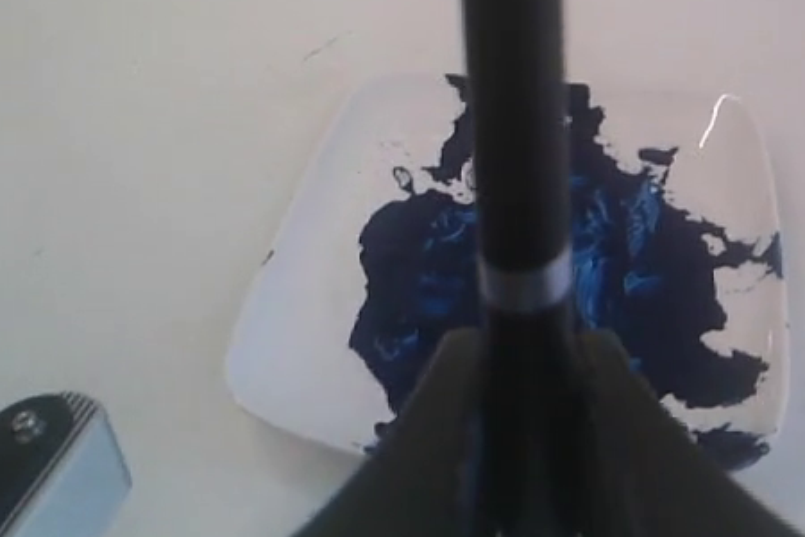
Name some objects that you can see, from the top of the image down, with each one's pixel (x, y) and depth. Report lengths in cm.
1. white square plate: [677, 230], 44.7 cm
2. dark blue paint: [644, 265], 42.9 cm

